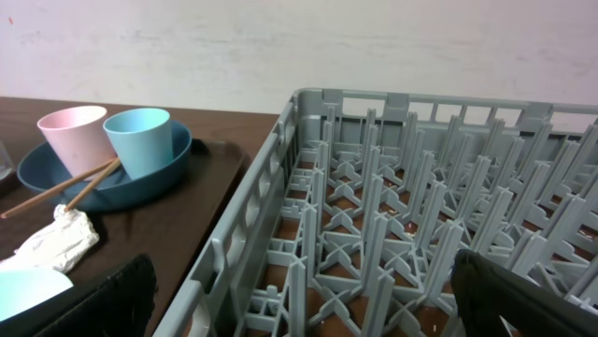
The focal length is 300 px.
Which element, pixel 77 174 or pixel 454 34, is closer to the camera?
pixel 77 174

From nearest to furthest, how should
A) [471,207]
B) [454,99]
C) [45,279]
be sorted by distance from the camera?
[45,279], [471,207], [454,99]

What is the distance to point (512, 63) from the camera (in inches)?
19.97

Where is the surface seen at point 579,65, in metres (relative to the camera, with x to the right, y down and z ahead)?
(0.466, -0.166, 0.495)

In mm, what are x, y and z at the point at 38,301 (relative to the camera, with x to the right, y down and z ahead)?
(-195, 102, 228)

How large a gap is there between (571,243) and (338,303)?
27.6 centimetres

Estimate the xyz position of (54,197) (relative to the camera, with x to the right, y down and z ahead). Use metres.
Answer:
(-0.270, 0.034, 0.335)

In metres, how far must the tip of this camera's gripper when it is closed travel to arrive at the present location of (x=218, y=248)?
0.110

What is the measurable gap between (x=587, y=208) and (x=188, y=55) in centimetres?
64.2

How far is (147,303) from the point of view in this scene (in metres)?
0.092

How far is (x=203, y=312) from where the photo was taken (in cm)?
17.3

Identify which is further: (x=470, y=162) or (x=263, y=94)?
(x=263, y=94)

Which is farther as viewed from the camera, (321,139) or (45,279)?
(321,139)

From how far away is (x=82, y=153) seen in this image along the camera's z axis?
375mm

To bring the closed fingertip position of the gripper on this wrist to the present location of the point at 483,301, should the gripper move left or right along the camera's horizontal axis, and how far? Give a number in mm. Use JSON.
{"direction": "right", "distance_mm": 47}

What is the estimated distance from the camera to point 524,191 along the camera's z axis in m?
0.313

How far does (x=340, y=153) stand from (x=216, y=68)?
30.8 cm

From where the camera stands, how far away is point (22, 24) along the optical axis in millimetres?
605

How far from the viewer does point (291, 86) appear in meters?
0.585

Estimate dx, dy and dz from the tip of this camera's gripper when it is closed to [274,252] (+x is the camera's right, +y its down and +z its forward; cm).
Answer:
(-2.1, 4.7, 19.6)

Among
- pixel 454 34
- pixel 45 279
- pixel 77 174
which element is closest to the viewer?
pixel 45 279

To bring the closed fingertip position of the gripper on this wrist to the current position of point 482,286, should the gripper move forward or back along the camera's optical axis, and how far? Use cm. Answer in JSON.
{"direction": "back", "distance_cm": 1.9}

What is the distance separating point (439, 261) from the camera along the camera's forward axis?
9.19 inches

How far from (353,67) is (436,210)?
0.346 meters

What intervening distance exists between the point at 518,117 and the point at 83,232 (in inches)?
24.01

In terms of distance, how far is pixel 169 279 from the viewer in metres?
0.280
